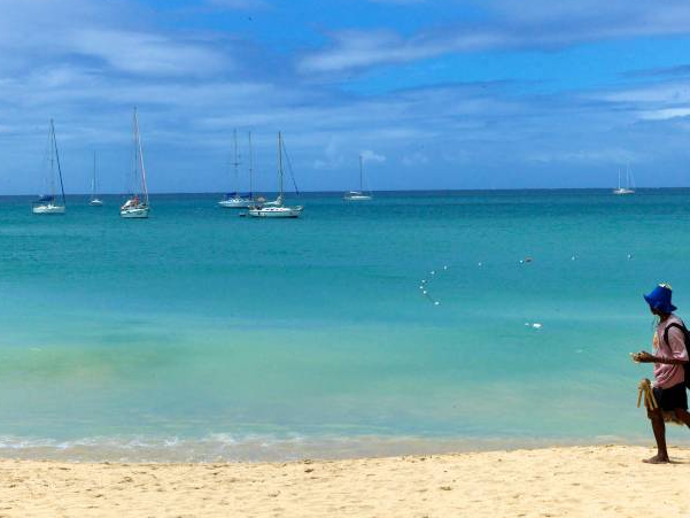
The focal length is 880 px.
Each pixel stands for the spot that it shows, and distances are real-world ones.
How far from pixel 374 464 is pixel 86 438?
461cm

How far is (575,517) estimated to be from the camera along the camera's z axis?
813cm

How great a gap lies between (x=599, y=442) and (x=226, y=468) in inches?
214

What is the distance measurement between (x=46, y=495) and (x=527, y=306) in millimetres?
22596

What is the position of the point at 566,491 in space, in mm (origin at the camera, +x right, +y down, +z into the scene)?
(2202, 2313, 9071)

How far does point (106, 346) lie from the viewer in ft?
71.0

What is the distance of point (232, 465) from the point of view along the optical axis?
36.8ft

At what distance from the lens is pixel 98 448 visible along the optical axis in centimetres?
1235

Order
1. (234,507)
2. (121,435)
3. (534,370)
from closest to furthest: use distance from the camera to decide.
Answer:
(234,507), (121,435), (534,370)

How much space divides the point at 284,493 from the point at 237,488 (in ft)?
1.88

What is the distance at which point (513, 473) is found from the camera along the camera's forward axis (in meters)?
10.1

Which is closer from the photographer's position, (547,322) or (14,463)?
(14,463)

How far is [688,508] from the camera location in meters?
8.23

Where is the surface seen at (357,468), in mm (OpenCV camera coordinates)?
(144, 2522, 10772)

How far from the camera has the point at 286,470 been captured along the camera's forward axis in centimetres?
1078

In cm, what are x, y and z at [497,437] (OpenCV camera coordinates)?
(224, 262, 1330)

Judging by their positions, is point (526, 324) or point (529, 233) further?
point (529, 233)

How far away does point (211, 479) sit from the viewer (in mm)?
10165

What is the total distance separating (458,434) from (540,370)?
18.2 ft

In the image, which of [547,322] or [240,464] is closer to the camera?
[240,464]

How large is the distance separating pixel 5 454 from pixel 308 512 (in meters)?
5.48

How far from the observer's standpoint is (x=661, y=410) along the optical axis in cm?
933

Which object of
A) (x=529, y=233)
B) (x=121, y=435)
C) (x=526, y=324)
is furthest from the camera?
(x=529, y=233)
